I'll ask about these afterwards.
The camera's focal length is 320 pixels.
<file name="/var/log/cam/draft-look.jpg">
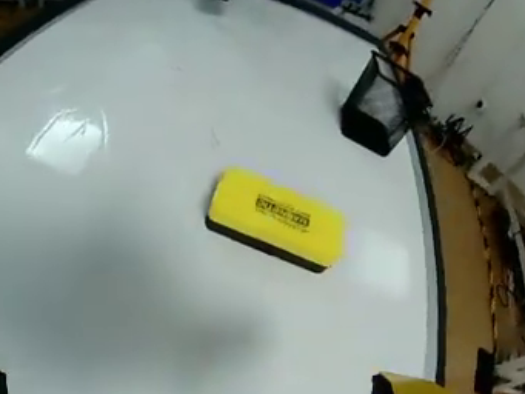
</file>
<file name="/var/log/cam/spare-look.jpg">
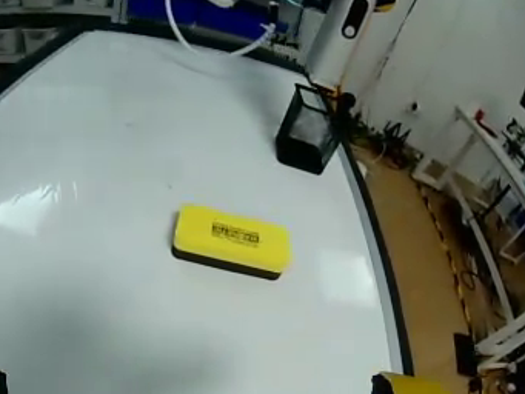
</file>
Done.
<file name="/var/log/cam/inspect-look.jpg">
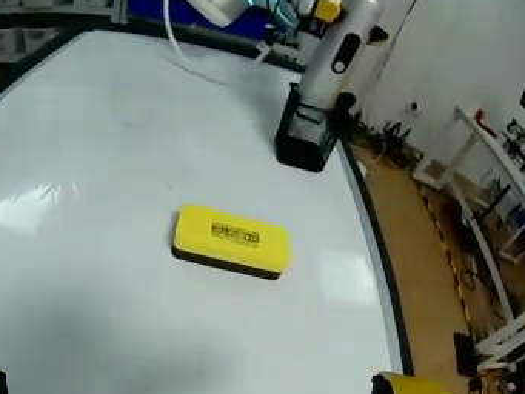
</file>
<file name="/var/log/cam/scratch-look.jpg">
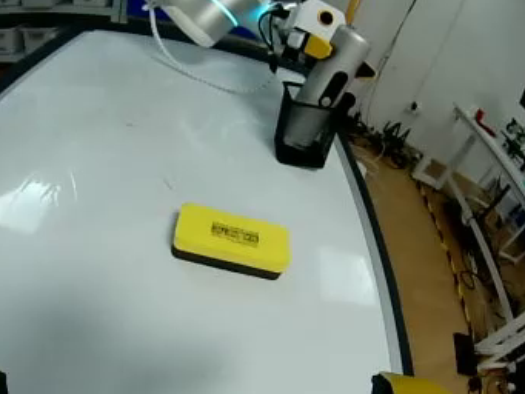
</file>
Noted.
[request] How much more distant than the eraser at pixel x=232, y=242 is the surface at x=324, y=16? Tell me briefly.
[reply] Approximately 6.3 inches.
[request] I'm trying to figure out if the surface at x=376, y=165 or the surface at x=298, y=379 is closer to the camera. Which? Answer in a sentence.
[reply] The surface at x=298, y=379 is the nearer one.
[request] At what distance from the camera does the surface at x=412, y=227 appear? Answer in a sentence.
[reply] The surface at x=412, y=227 sits about 78.9 inches away.
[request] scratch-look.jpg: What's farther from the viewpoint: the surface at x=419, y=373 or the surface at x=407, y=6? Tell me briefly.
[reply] Farther: the surface at x=407, y=6
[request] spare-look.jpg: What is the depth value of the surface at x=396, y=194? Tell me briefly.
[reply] Close to 87.7 inches.
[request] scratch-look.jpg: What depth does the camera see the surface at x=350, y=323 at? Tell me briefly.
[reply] About 12.0 inches from the camera.
